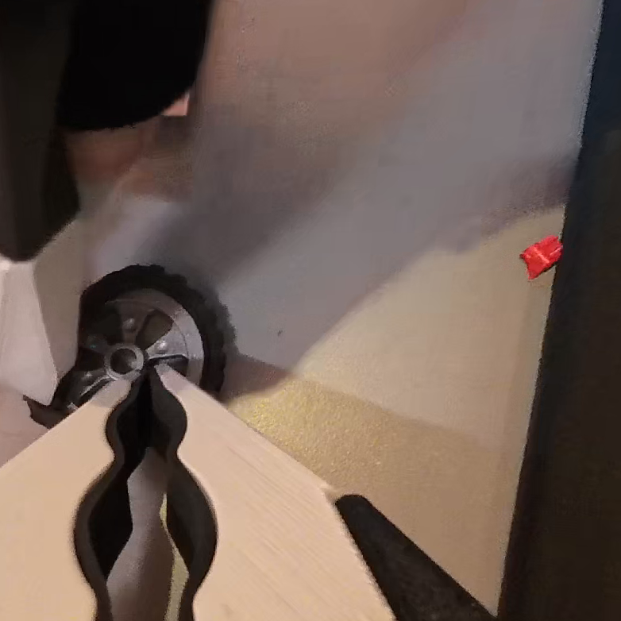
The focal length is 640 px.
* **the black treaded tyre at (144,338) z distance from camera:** 15 centimetres
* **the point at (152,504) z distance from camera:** 14 centimetres
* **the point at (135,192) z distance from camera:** 17 centimetres
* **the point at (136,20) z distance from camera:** 8 centimetres
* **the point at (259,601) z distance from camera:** 7 centimetres
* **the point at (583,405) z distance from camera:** 14 centimetres
